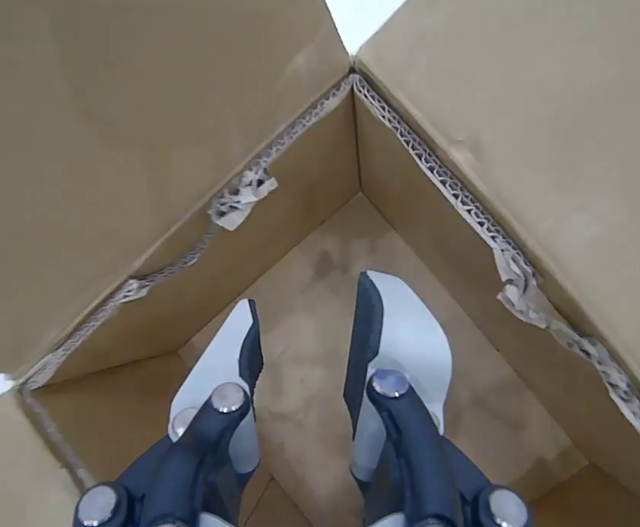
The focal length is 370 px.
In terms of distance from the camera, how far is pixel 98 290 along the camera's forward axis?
17.6 centimetres

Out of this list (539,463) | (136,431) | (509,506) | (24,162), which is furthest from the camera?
(539,463)

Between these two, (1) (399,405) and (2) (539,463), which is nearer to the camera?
(1) (399,405)

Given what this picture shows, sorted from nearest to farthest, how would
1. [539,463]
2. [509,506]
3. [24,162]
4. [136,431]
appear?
[509,506] < [24,162] < [136,431] < [539,463]

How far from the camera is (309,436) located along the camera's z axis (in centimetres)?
30.6

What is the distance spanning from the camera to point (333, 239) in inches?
12.43

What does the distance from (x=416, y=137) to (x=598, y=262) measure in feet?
0.289

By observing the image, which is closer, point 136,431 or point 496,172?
point 496,172

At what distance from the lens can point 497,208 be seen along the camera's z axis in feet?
0.485

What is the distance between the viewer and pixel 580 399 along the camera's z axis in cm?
19.6

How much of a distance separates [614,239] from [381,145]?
0.360ft

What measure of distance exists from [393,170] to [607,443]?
0.666ft

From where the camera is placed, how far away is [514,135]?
14.4cm

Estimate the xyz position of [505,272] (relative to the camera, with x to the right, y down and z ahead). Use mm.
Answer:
(78, 5, 156)

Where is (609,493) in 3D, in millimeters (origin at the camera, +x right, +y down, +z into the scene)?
(209, 167, 247)

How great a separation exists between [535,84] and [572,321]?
0.316 ft

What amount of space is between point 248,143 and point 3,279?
0.113 metres

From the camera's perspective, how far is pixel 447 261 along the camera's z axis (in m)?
0.239

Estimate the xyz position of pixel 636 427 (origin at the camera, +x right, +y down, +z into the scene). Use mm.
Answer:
(134, 70, 147)

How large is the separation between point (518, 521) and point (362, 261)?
0.251 m

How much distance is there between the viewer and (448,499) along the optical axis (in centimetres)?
6.3

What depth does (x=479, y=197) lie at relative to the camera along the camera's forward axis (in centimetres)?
15.3

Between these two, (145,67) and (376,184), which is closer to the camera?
(145,67)
